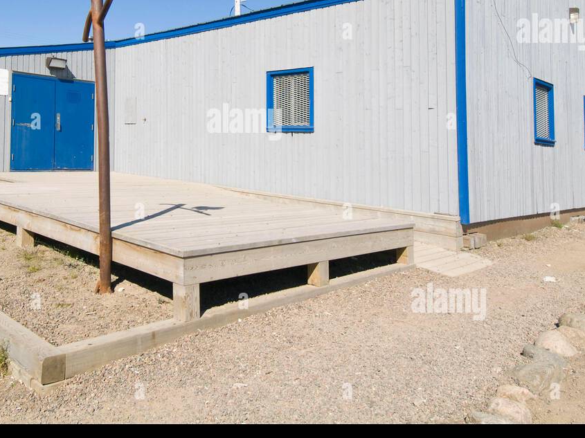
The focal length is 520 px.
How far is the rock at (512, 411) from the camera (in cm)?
269.5
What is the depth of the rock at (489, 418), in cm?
261.7
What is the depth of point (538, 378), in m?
3.129
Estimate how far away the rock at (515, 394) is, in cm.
293.6
